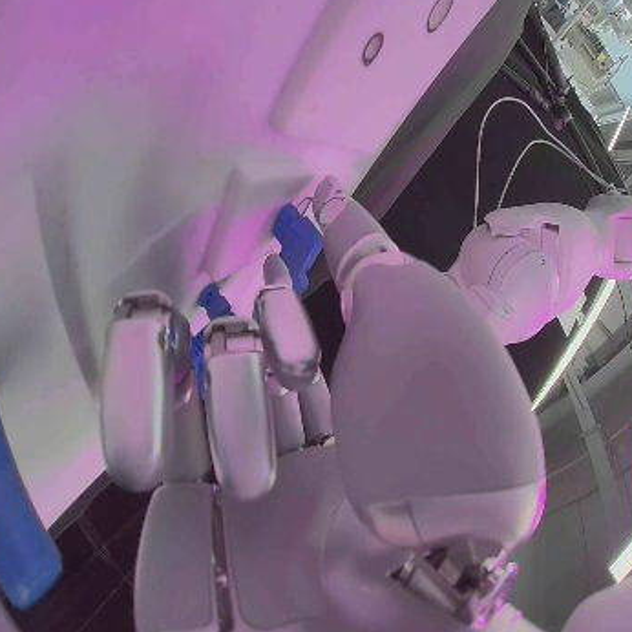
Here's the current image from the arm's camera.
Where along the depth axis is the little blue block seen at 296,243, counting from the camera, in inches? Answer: 5.3 in.
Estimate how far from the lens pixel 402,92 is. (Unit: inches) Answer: 5.2 in.
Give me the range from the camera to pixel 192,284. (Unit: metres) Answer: 0.124 m.
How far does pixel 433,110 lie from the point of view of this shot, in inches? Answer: 9.5 in.
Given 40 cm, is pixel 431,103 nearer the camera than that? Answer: Yes.
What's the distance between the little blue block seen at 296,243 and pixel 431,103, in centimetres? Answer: 22.7 cm.
